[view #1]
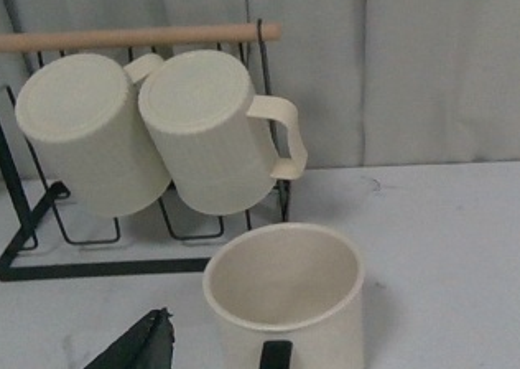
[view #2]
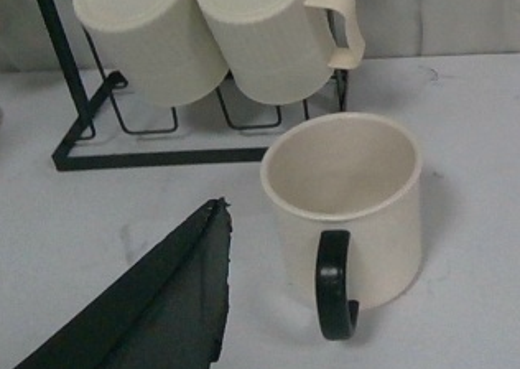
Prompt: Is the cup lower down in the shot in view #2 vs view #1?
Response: no

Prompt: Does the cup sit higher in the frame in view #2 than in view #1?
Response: yes

